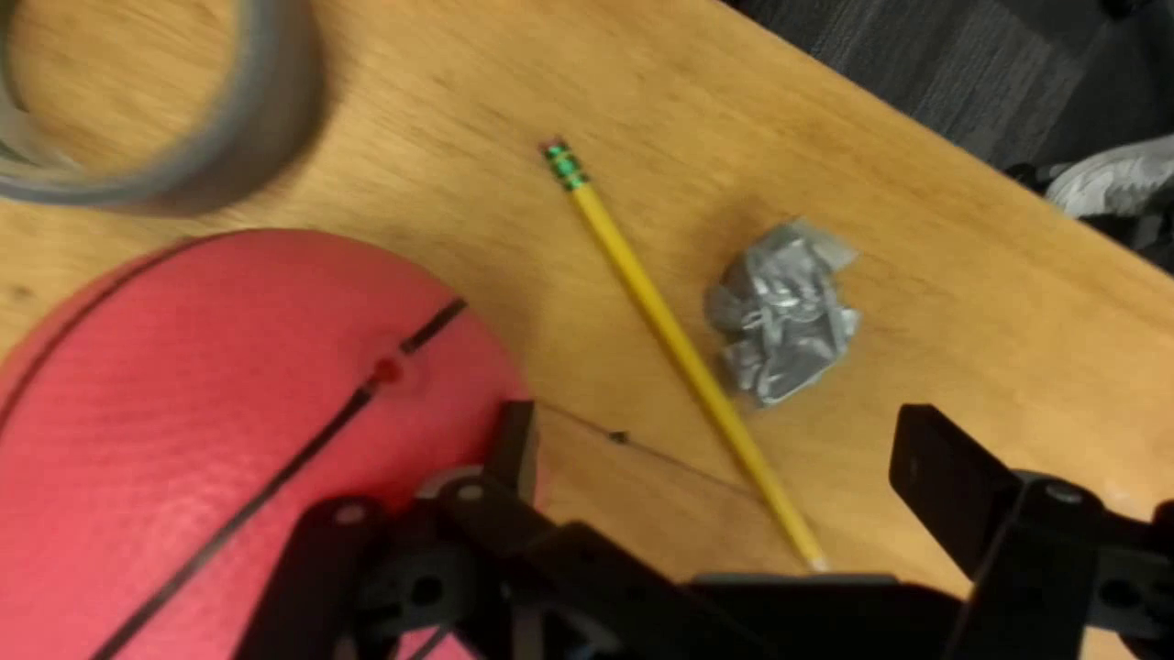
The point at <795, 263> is 2 centimeters above the table.
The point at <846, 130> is 0 centimeters above the table.
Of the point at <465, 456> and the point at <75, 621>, the point at <465, 456> is lower.
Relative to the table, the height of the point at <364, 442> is 9 centimeters.
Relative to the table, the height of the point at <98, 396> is 10 centimeters.
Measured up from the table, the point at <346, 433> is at 9 centimeters.
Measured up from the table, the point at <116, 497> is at 10 centimeters.
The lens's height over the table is 22 centimeters.
